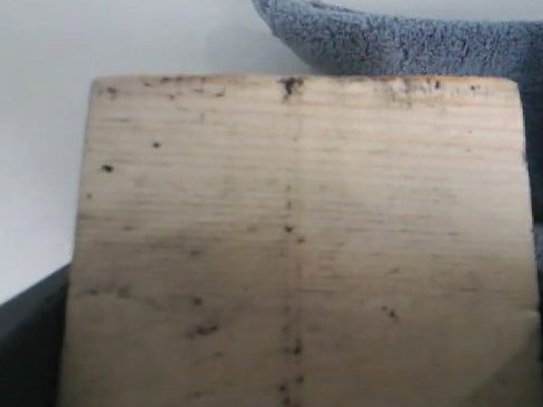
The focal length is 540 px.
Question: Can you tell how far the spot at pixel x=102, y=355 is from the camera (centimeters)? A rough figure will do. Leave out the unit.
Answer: 8

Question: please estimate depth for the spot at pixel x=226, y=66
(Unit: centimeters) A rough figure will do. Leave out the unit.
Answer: 20

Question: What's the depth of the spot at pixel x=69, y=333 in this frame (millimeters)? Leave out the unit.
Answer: 91

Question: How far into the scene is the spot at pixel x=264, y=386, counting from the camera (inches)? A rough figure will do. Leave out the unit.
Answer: 4

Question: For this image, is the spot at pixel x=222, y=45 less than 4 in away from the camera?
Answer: No.

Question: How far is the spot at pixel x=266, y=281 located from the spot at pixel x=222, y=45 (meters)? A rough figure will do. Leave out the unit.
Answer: 0.13

